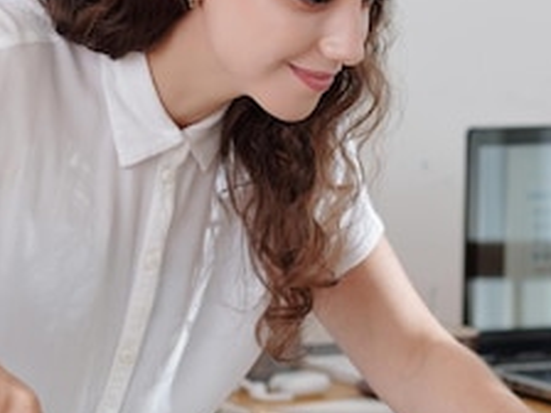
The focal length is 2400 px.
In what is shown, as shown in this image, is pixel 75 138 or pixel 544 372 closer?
pixel 75 138

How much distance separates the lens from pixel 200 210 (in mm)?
2085

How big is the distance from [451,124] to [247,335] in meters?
1.33

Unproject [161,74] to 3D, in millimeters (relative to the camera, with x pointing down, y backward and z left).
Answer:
(-109, -1990, 94)

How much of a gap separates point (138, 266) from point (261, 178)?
129mm

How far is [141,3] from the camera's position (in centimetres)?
195

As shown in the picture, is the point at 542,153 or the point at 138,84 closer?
the point at 138,84

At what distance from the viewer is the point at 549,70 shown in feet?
11.4

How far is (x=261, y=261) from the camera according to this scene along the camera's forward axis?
6.72ft

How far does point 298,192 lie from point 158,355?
20 centimetres

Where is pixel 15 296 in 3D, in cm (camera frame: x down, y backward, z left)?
(7, -201, 22)

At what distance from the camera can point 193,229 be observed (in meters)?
2.09

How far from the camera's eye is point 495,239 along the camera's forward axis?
3.16m

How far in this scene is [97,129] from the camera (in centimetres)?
201

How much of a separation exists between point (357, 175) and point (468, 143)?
1033mm

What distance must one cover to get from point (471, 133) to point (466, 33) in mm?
331

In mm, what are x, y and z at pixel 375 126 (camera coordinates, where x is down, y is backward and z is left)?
(-69, -2064, -86)

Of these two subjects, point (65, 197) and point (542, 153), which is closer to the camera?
point (65, 197)

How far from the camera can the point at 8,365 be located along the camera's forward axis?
2040mm

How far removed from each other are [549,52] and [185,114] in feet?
5.02

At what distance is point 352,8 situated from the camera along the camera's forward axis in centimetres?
184
